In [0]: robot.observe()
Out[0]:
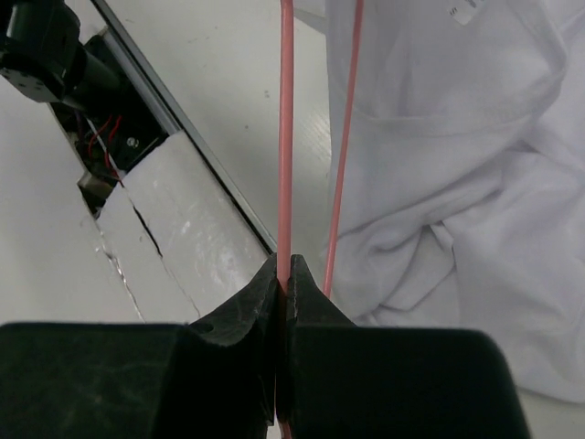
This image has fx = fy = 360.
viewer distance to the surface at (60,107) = 467 mm
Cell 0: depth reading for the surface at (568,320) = 254 mm
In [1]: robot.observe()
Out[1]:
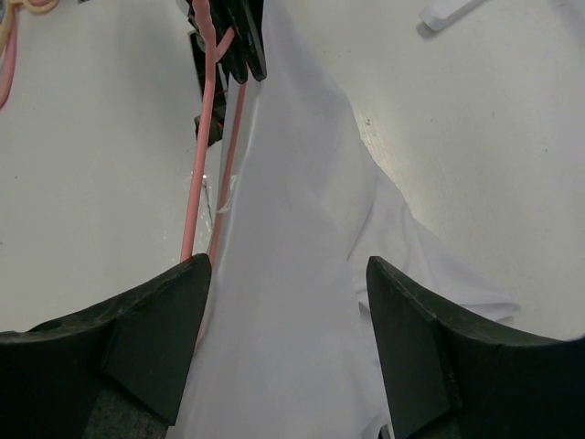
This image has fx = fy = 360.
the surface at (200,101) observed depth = 548 mm
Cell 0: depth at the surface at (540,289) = 264 mm
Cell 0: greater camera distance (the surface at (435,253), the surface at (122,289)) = the surface at (122,289)
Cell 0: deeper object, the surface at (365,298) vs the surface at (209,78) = the surface at (209,78)
